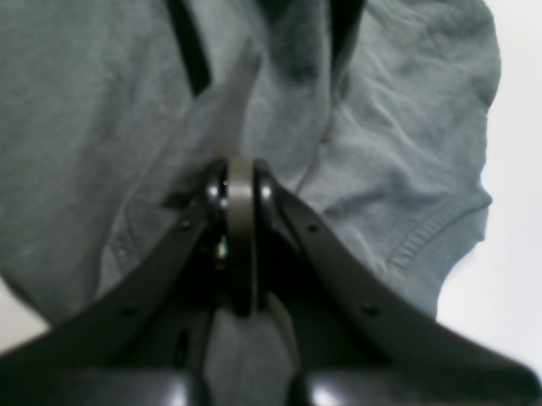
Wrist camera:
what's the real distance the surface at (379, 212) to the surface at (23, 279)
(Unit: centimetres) 14.1
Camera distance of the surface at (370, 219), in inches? 5.7
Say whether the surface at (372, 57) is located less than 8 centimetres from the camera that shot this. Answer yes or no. No.
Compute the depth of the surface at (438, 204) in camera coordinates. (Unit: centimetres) 16.6
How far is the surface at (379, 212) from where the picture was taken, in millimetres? 150
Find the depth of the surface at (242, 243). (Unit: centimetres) 9.5
